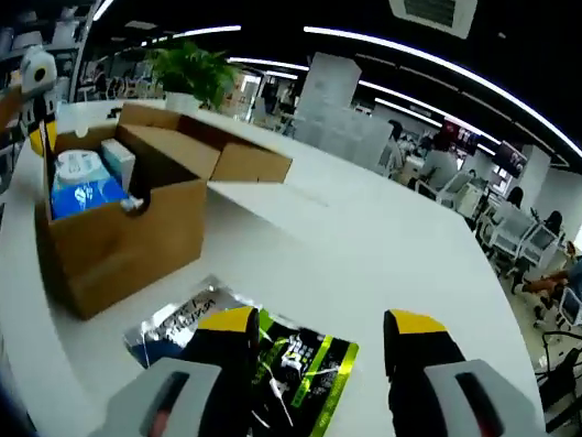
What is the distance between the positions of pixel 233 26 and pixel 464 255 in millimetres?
5442

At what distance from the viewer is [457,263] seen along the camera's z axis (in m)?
0.382

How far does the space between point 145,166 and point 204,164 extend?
89 mm

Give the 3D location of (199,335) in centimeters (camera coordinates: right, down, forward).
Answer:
(-3.7, 4.7, 7.9)

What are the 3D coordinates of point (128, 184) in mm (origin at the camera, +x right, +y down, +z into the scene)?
(-235, -45, 270)

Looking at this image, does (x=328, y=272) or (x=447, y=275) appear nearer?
(x=328, y=272)

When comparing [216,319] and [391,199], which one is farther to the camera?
[391,199]

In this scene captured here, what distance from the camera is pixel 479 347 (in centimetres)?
18.9

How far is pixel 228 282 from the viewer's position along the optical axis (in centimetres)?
22.2

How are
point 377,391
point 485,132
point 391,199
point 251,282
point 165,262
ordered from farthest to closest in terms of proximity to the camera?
point 485,132
point 391,199
point 251,282
point 165,262
point 377,391

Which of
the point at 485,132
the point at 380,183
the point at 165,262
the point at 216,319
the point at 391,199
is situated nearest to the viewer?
the point at 216,319

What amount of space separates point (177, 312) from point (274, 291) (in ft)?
0.329

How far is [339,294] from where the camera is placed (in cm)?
24.7

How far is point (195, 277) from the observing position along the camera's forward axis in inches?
8.39

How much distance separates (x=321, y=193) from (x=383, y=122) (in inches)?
29.58

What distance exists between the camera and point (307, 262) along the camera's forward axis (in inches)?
11.27

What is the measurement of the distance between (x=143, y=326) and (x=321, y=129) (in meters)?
1.194

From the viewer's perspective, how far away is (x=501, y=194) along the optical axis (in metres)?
2.336

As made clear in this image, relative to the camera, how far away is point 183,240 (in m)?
0.205

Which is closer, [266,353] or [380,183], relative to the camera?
[266,353]

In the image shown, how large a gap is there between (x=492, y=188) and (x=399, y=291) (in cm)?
353.4

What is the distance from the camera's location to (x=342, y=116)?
110.6cm

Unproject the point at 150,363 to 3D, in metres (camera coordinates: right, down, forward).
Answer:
(-0.105, 0.105, 0.120)
